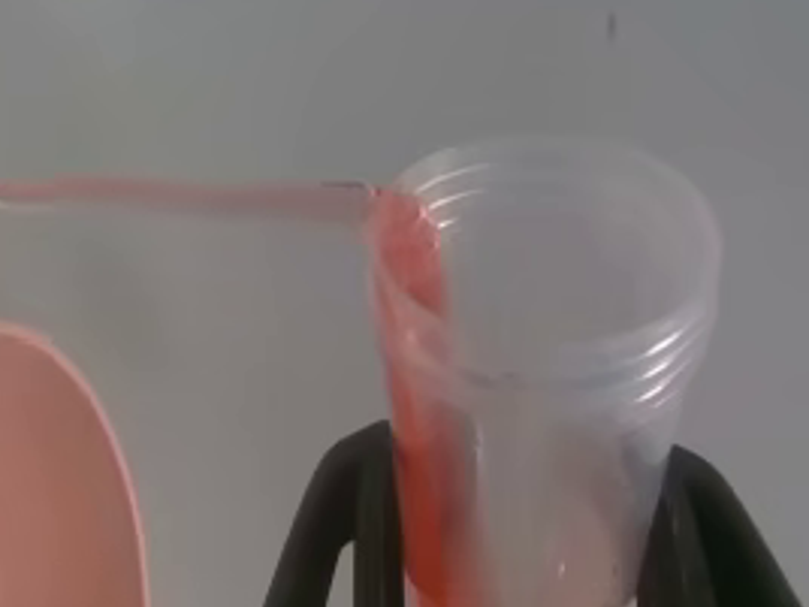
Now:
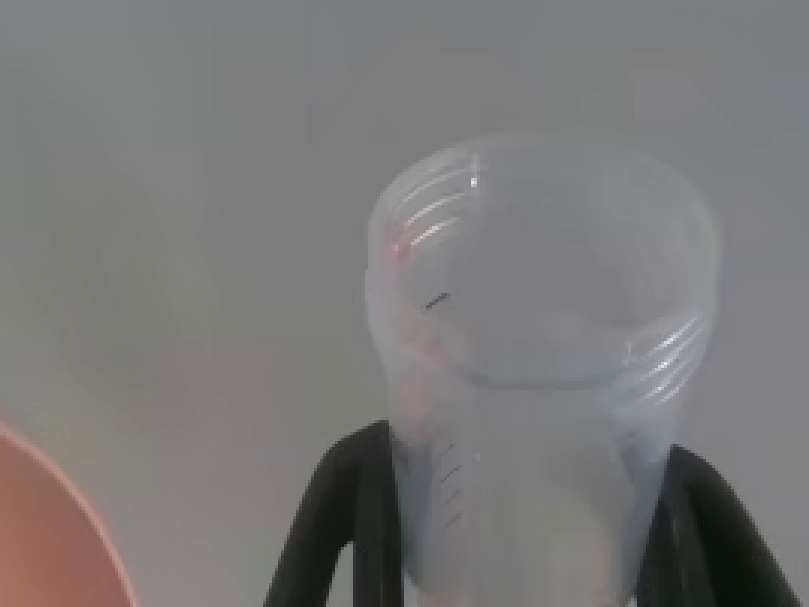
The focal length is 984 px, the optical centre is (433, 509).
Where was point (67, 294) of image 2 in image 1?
[110, 247]
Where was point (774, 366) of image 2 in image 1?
[784, 430]
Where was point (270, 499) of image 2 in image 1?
[275, 484]
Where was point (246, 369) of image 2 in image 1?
[276, 352]
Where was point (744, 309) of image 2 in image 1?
[765, 371]
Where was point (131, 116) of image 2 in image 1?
[211, 84]
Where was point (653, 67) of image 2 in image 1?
[721, 131]
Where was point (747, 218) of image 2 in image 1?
[783, 286]
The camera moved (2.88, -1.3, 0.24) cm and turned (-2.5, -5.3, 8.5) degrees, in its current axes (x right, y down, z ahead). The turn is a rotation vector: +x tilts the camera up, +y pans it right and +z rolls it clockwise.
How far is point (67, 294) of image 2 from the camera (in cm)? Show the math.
In image 1: (110, 247)
Lens distortion: small
With the camera's turn undone = (110, 247) rotated by (2.5, 5.3, -8.5) degrees = (167, 252)
Disparity in x = 167 - 67 = 100 px
Pixels from centre = 167 - 433 = -266 px
Depth = (focal length · move right - pixels from centre · move ahead) / disparity = (984 · 2.88 - (-266) · 0.24) / 100 = (2833.92 - (-63.84)) / 100 = 2897.76 / 100 = 29.0 cm
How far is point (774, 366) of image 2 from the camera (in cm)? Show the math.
In image 1: (784, 430)
Lens distortion: small
With the camera's turn undone = (784, 430) rotated by (2.5, 5.3, -8.5) degrees = (873, 323)
Disparity in x = 873 - 774 = 99 px
Pixels from centre = 873 - 433 = 440 px
Depth = (focal length · move right - pixels from centre · move ahead) / disparity = (984 · 2.88 - 440 · 0.24) / 99 = (2833.92 - 105.6) / 99 = 2728.32 / 99 = 27.6 cm
